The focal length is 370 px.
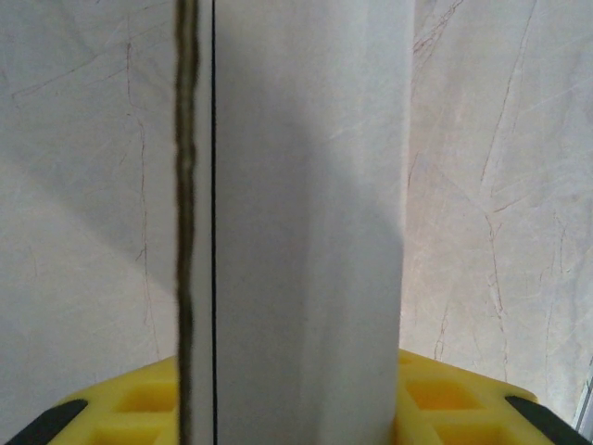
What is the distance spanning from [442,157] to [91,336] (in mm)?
200

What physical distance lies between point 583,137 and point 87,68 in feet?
0.826

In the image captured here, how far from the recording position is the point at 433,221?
7.43 inches

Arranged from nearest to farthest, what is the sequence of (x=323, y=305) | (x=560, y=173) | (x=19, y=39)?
1. (x=323, y=305)
2. (x=19, y=39)
3. (x=560, y=173)

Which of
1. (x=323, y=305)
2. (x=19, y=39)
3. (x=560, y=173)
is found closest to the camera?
(x=323, y=305)

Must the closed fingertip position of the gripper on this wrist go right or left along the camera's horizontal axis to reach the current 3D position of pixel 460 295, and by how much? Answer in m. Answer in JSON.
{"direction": "right", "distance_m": 0.090}

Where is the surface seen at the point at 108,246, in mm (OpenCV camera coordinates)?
(-89, 11, 178)

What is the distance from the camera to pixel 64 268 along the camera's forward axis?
177 millimetres

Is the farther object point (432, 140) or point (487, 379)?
point (432, 140)

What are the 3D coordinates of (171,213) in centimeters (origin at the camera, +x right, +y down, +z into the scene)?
(-5.8, -0.5, 17.8)

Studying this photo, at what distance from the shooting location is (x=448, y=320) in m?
0.196

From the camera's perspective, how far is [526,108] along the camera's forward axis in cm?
18.6

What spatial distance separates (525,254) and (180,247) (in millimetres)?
182

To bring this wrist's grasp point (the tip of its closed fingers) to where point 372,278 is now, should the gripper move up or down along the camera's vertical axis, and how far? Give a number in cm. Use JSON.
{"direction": "up", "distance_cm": 2.7}

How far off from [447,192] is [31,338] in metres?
0.223

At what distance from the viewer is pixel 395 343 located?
0.190ft

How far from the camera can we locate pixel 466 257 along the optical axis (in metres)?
0.192

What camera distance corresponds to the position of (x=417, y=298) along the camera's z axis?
0.193 metres

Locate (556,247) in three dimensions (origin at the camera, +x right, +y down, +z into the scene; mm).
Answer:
(144, 13, 196)

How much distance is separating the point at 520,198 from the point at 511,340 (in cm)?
7.9

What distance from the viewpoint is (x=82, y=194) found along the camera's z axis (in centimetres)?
17.4

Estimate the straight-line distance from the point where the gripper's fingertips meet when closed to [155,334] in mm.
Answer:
117

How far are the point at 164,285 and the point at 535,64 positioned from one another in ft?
0.718

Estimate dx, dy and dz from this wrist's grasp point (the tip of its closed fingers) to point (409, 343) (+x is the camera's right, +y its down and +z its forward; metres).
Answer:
(0.063, 0.029, 0.102)

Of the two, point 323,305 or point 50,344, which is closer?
point 323,305

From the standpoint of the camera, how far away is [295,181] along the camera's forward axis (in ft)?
0.181

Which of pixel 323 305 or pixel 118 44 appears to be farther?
pixel 118 44
